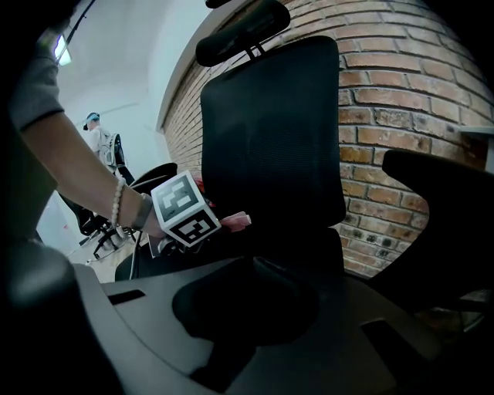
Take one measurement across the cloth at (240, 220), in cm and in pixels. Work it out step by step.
Physical size: about 6.7 cm
Edge pixels: (225, 226), (250, 217)
Size in pixels = sqrt((250 - 225)^2 + (226 - 217)^2) = 27 px
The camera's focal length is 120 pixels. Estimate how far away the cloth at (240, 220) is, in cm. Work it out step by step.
Depth = focal length * physical size / size in pixels = 120 * 6.7 / 27 = 29.8 cm
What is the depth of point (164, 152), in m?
1.885
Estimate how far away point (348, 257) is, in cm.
40.2
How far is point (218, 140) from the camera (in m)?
0.387
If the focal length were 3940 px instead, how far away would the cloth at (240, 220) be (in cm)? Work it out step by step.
Depth = focal length * physical size / size in pixels = 3940 * 6.7 / 27 = 977.7 cm
